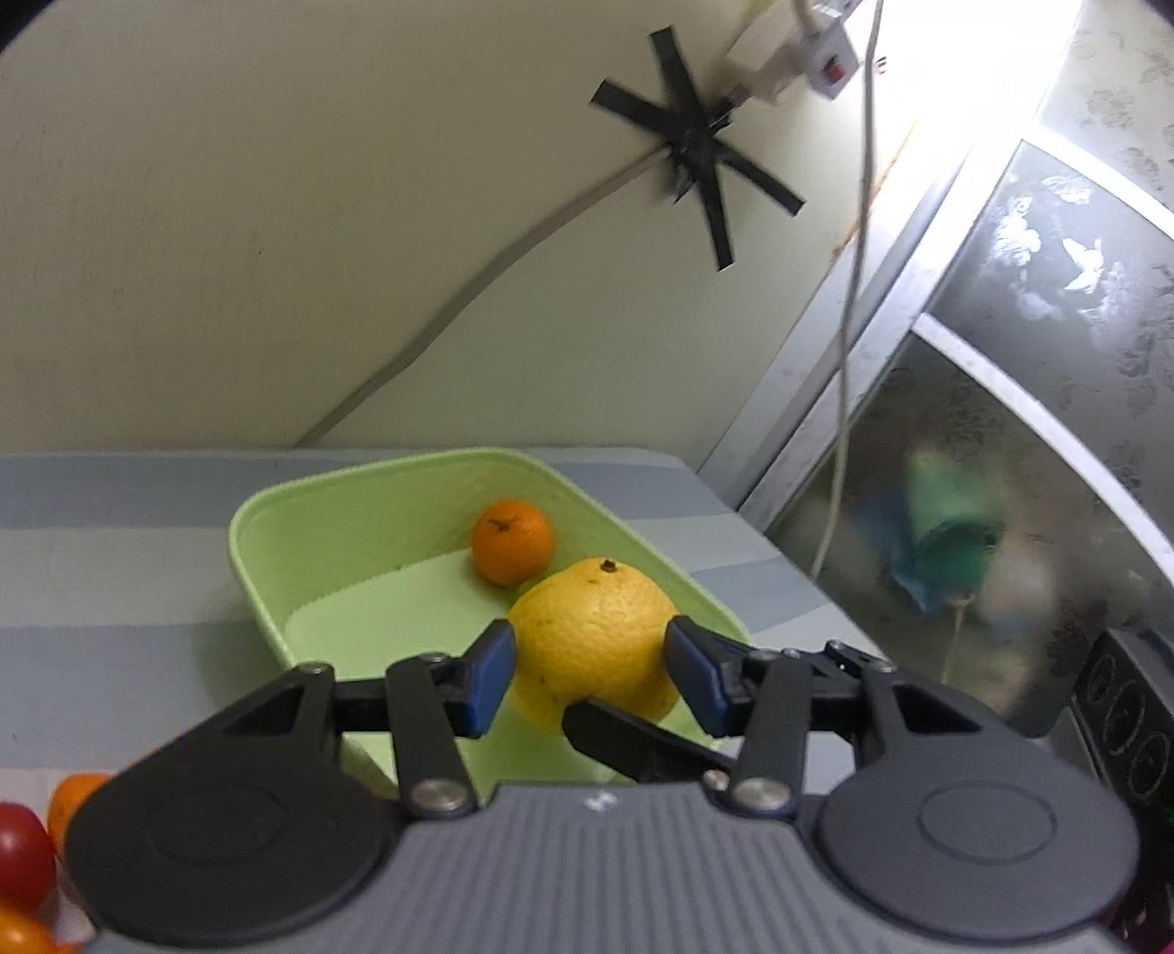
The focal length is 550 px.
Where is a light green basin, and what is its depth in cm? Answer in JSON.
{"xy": [257, 544], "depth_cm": 16.6}
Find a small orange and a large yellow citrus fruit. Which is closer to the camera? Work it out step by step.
Small orange: pixel (512, 541), depth ≈ 24.7 cm
Large yellow citrus fruit: pixel (595, 632), depth ≈ 14.6 cm
Depths: 14.6 < 24.7
Answer: large yellow citrus fruit
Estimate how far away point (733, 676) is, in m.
0.10
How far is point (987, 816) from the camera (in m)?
0.04
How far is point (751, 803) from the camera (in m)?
0.06
